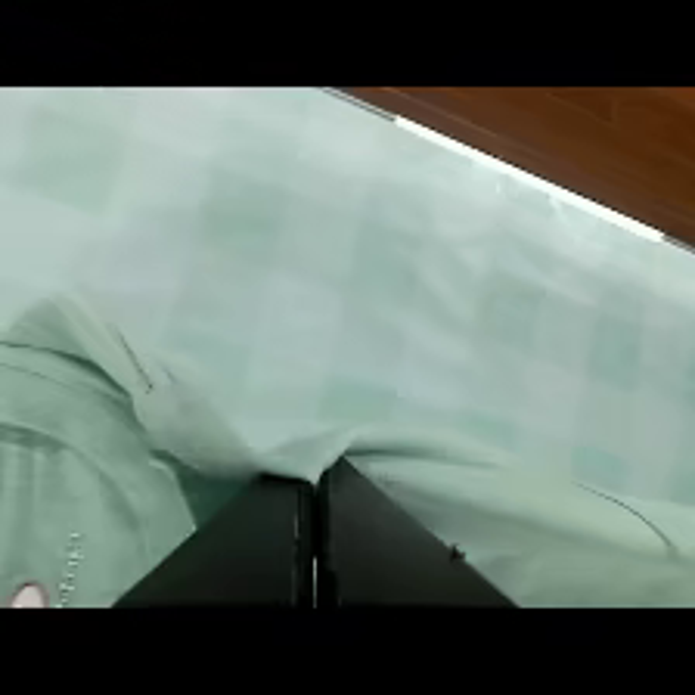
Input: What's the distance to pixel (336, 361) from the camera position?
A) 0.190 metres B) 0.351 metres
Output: B)
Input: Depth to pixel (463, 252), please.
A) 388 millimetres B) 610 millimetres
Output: A)
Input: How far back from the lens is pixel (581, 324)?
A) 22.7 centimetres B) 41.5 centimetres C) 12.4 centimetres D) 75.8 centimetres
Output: B)
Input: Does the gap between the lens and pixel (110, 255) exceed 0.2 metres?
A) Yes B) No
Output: A)
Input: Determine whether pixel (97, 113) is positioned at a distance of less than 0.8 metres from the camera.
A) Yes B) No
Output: A)
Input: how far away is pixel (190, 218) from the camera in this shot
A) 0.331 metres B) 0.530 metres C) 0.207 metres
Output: A)
